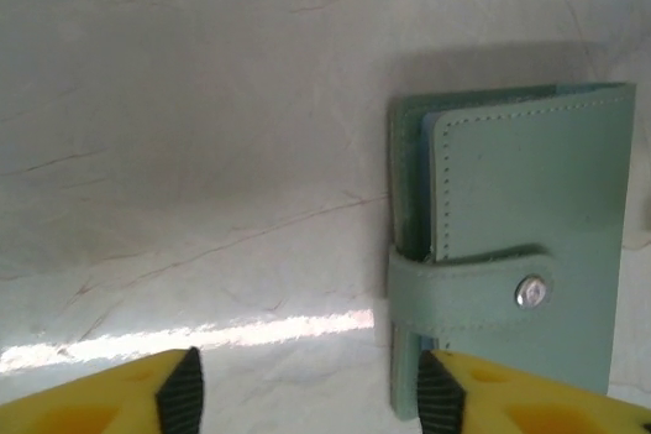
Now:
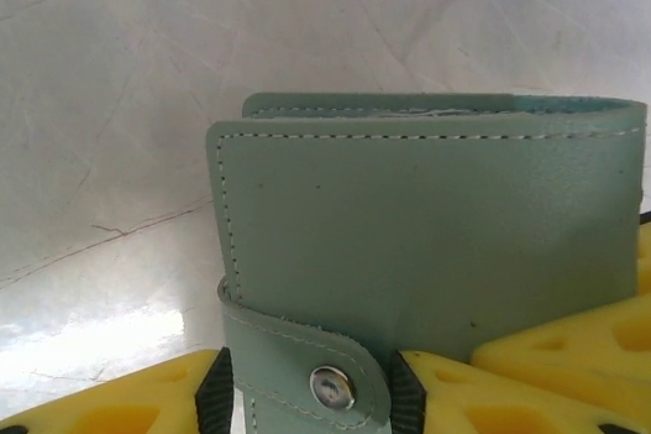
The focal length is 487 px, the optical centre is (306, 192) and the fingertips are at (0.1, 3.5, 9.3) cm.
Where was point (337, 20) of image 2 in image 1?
[557, 40]
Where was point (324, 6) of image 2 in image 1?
[548, 27]
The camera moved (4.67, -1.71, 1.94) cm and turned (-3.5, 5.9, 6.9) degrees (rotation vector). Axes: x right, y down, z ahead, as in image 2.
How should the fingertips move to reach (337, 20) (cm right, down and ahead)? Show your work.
Match in image 1: (557, 40)
Lens distortion: small
With the camera's turn undone = (557, 40) rotated by (3.5, -5.9, -6.9) degrees = (480, -11)
Shift in x = 480 - 337 = 143 px
Pixels from centre = 480 - 306 = 174 px
Depth = (focal length * move right - pixels from centre * move ahead) / shift = (487 * 4.67 - 174 * 1.94) / 143 = (2274.29 - 337.56) / 143 = 1936.73 / 143 = 13.5 cm
Right of the camera = (x - centre x) * depth / focal length = (337 - 306) * 13.5 / 487 = 0.9 cm
Down from the camera = (y - centre y) * depth / focal length = (20 - 192) * 13.5 / 487 = -4.8 cm
Offset = (right, down, depth) - fingertips = (0.9, -4.8, 13.5) - (0.1, 3.5, 9.3) = (0.8, -8.3, 4.2) cm
Is that point where the fingertips would close? no
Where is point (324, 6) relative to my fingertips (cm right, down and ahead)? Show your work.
Match in image 1: (548, 27)
Lens distortion: small
With the camera's turn undone = (548, 27) rotated by (3.5, -5.9, -6.9) degrees = (471, -24)
Shift in x = 471 - 324 = 147 px
Pixels from centre = 471 - 306 = 165 px
Depth = (focal length * move right - pixels from centre * move ahead) / shift = (487 * 4.67 - 165 * 1.94) / 147 = (2274.29 - 320.1) / 147 = 1954.19 / 147 = 13.3 cm
Right of the camera = (x - centre x) * depth / focal length = (324 - 306) * 13.3 / 487 = 0.5 cm
Down from the camera = (y - centre y) * depth / focal length = (6 - 192) * 13.3 / 487 = -5.1 cm
Offset = (right, down, depth) - fingertips = (0.5, -5.1, 13.3) - (0.1, 3.5, 9.3) = (0.4, -8.6, 4.0) cm
Is that point where the fingertips would close? no
